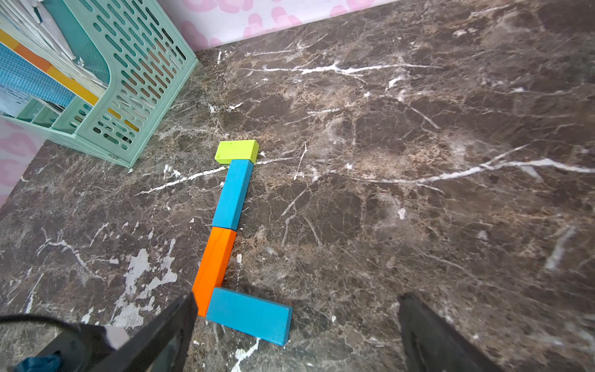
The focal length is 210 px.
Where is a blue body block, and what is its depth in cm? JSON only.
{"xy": [226, 219], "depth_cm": 26.1}
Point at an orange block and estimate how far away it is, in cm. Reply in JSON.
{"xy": [218, 251], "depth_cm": 24.8}
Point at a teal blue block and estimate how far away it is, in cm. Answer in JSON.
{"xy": [257, 316], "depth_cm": 20.6}
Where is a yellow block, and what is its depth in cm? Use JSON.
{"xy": [232, 150], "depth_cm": 30.2}
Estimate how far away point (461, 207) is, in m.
0.204
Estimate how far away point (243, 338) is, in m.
0.217
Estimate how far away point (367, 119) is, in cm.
27.3
